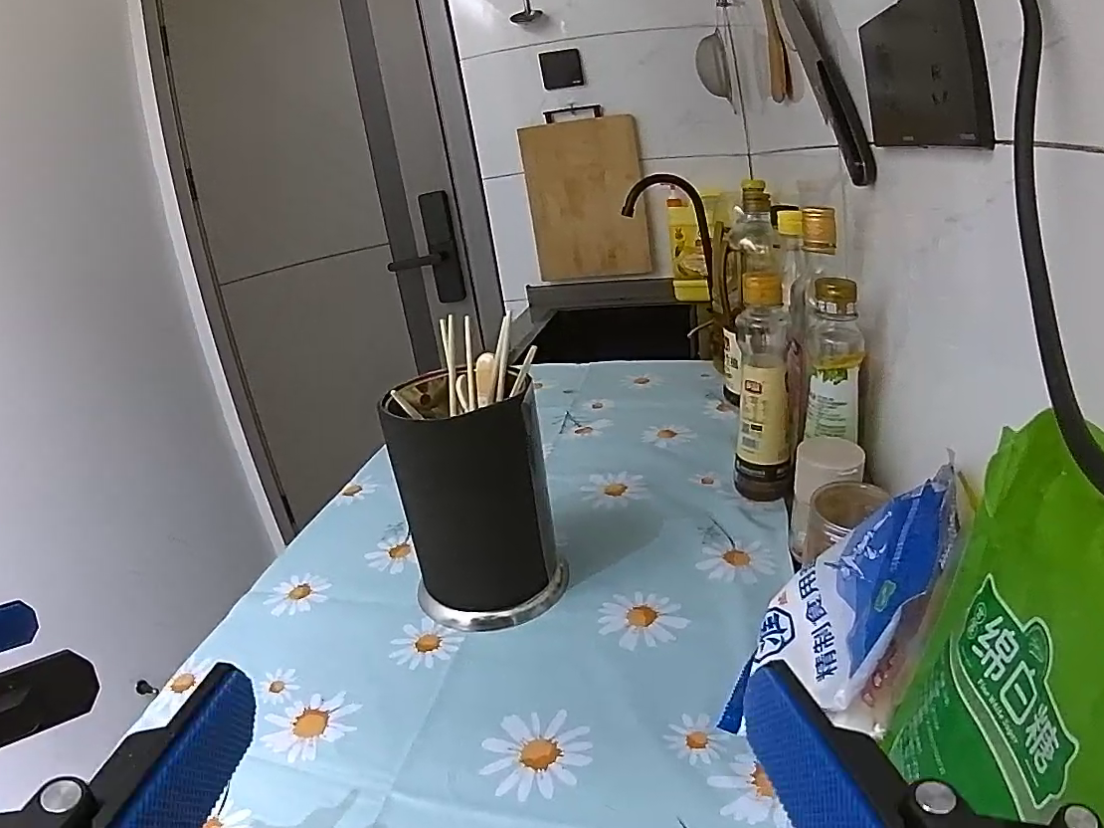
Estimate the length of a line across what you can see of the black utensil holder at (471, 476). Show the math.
Physical size ≈ 9.8 cm
Edge pixels: (406, 517), (546, 492)
Size in the image = √((546 - 406)² + (517 - 492)²) = 142 px
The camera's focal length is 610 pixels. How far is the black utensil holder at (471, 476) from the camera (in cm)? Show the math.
Distance = focal length × physical size / size in the image = 610 × 9.8 / 142 = 42.1 cm
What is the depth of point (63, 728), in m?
1.218
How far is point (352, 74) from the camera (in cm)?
120.0
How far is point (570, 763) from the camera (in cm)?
32.3
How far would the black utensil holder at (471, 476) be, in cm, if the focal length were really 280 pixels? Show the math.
Distance = focal length × physical size / size in the image = 280 × 9.8 / 142 = 19.3 cm
